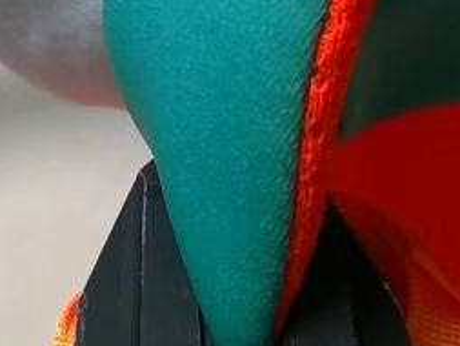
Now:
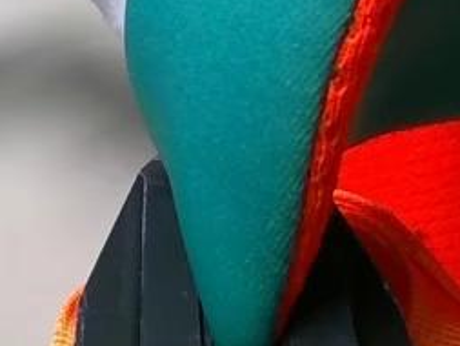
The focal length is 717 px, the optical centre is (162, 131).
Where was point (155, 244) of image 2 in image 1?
on the gripper
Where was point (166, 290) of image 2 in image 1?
on the gripper
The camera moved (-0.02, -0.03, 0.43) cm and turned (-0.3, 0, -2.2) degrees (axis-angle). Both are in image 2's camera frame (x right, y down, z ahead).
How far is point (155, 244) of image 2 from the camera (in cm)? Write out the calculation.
Same point in image 1: it moves with the camera, so can't triangulate
Estimated depth ≈ 9.5 cm
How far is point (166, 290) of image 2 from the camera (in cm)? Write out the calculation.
Same point in image 1: it moves with the camera, so can't triangulate
Estimated depth ≈ 8.8 cm
